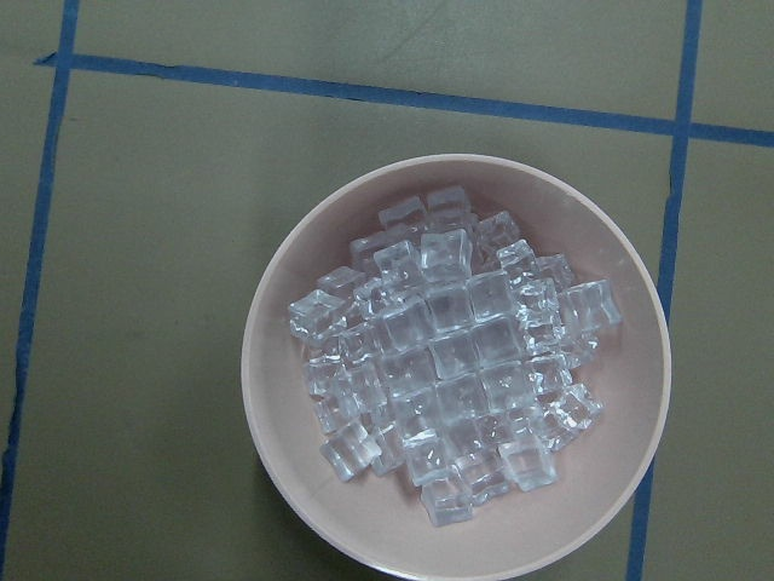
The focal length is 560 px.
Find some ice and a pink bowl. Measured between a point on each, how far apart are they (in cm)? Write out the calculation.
Ice: pixel (351, 450), depth ~ 31.2 cm
Pink bowl: pixel (371, 517), depth ~ 29.8 cm
Difference across the image ~ 3.4 cm
Depth difference = 31.2 - 29.8 = 1.4 cm
Total distance = sqrt(difference across the image**2 + depth difference**2) = sqrt(3.4**2 + 1.4**2) = 3.7 cm
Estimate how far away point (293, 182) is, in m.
0.36
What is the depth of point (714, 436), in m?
0.36
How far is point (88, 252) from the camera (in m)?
0.36
